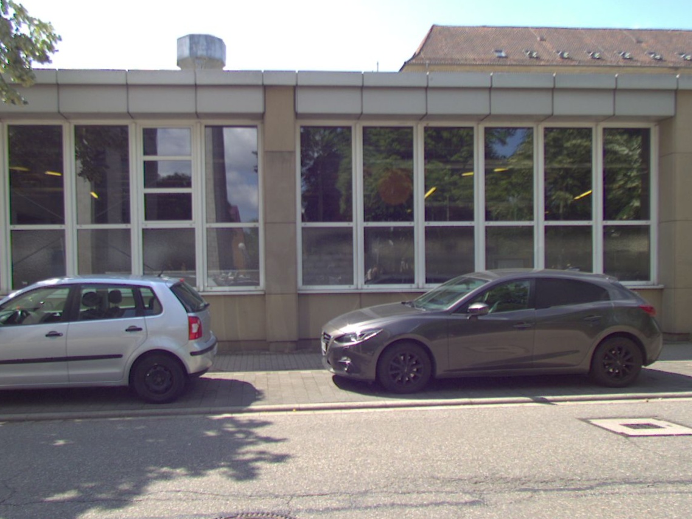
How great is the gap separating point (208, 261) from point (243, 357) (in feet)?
6.91

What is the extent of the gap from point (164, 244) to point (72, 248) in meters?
1.64

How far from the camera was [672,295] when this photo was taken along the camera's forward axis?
12010mm

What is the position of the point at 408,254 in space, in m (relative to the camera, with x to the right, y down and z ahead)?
(1.27, -0.10, 12.72)

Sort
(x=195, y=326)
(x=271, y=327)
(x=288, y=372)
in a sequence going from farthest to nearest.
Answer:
(x=271, y=327) > (x=288, y=372) > (x=195, y=326)

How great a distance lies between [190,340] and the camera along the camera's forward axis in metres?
6.85

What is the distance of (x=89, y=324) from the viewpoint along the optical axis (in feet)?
21.7

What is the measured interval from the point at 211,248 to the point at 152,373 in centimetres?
447

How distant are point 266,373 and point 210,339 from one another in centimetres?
133

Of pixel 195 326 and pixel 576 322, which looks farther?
pixel 576 322

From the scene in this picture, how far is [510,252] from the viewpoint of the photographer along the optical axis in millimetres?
13140

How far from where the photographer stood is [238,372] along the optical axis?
835 cm

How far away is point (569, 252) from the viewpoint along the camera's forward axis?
1334 cm

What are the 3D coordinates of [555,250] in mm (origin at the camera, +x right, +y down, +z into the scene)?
(4412, -174, 13352)

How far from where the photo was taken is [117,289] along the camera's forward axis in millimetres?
7511

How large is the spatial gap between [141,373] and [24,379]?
1300 millimetres

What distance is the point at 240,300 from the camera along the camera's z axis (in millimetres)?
10923

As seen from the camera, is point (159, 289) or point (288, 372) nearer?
point (159, 289)

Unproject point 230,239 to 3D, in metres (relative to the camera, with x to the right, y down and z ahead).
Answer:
(-2.15, -0.36, 11.08)

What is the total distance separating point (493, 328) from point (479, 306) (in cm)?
32

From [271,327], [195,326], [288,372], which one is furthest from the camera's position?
[271,327]

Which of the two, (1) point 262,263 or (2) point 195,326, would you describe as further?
(1) point 262,263

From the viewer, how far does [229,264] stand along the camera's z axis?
11.0 meters
